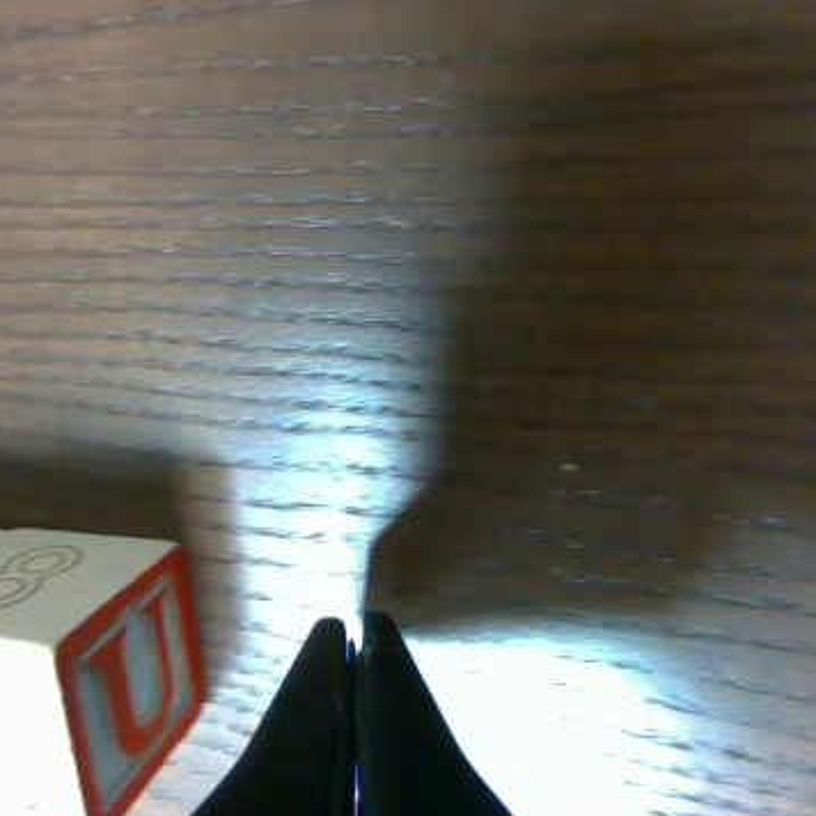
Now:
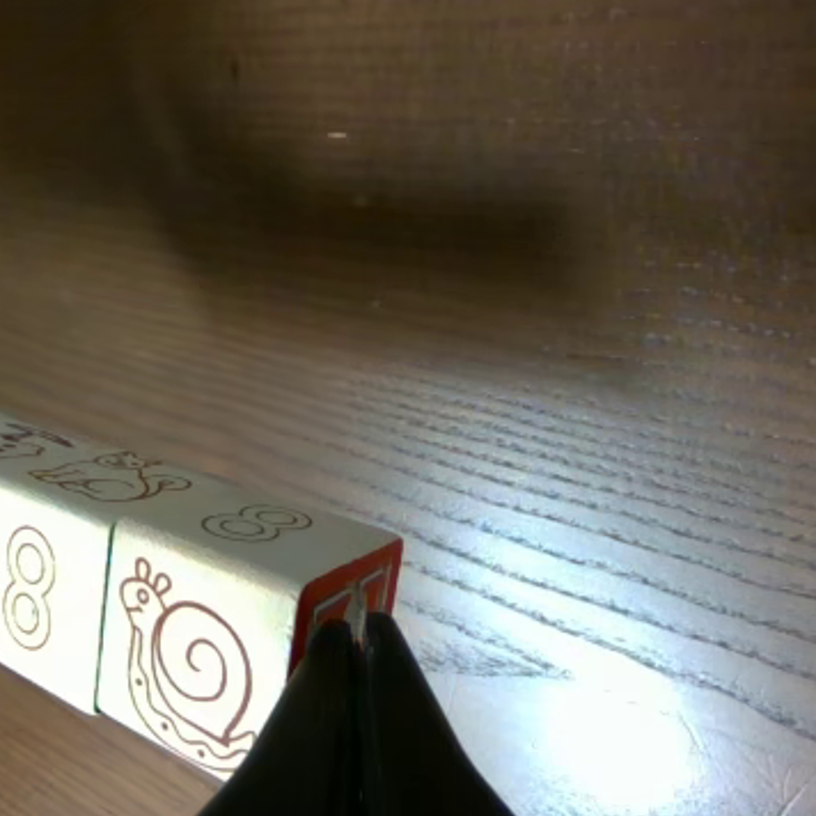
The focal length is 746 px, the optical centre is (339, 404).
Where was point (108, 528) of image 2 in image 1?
moved
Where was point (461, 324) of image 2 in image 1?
[61, 516]
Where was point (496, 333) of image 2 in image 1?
[110, 529]
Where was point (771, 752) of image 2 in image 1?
out of view
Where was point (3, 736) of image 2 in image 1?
out of view
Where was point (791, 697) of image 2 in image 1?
out of view
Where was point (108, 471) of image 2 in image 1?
moved
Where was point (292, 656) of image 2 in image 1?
moved
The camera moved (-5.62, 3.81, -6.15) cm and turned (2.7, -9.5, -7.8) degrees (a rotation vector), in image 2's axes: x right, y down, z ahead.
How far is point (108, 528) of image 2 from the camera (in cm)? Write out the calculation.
In image 1: it moved, so can't triangulate
Estimated depth ≈ 10.7 cm
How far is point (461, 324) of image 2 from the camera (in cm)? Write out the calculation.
In image 1: (61, 516)
Lens distortion: small
Without the rotation = (61, 516) rotated by (-2.7, 9.5, 7.8) degrees = (179, 517)
Parallax in x = 179 - 461 = -282 px
Pixels from centre = 179 - 339 = -160 px
Depth = (focal length · move right - pixels from centre · move ahead) / parallax = (746 · (-5.62) - (-160) · (-6.15)) / (-282) = (-4192.52 - 984) / (-282) = -5176.52 / (-282) = 18.4 cm
